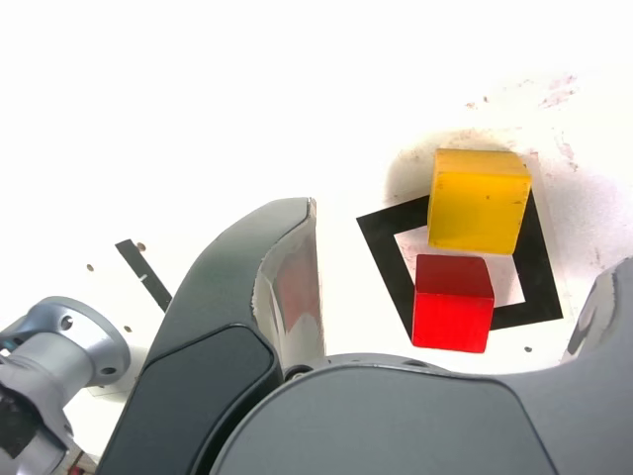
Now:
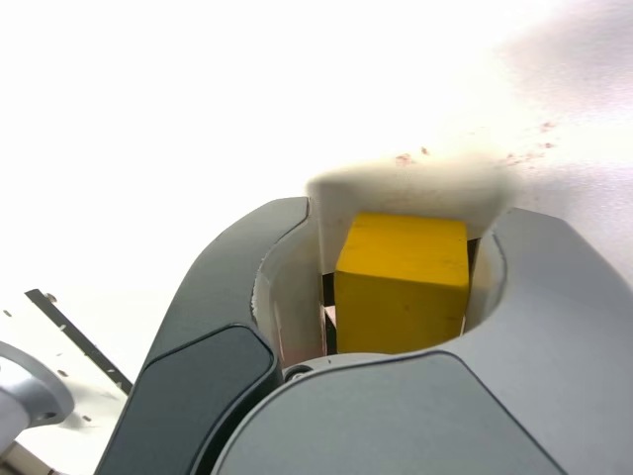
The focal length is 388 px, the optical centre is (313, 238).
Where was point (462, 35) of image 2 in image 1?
[517, 17]
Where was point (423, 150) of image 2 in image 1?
[485, 99]
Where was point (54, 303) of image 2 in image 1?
[142, 252]
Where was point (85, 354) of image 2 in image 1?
[159, 305]
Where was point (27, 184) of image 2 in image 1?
[151, 139]
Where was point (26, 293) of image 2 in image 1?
[116, 245]
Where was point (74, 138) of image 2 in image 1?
[207, 96]
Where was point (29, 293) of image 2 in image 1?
[119, 244]
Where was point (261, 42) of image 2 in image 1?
[377, 22]
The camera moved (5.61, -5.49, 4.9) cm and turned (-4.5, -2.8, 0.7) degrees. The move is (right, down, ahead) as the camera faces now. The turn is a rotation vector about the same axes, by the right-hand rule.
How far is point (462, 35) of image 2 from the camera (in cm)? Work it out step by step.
In image 1: (517, 17)
Lens distortion: small
Without the rotation = (517, 17) rotated by (4.5, 2.8, -0.7) degrees = (550, -35)
Disparity in x = 550 - 462 = 88 px
Pixels from centre = 550 - 313 = 237 px
Depth = (focal length * move right - pixels from centre * move ahead) / disparity = (388 * 5.61 - 237 * 4.9) / 88 = (2176.68 - 1161.3) / 88 = 1015.38 / 88 = 11.5 cm
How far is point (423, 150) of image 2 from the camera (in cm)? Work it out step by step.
In image 1: (485, 99)
Lens distortion: small
Without the rotation = (485, 99) rotated by (4.5, 2.8, -0.7) degrees = (512, 57)
Disparity in y = 57 - 150 = -93 px
Pixels from centre = 57 - 238 = -181 px
Depth = (focal length * move down - pixels from centre * move ahead) / disparity = (388 * (-5.49) - (-181) * 4.9) / (-93) = (-2130.12 - (-886.9)) / (-93) = -1243.22 / (-93) = 13.4 cm
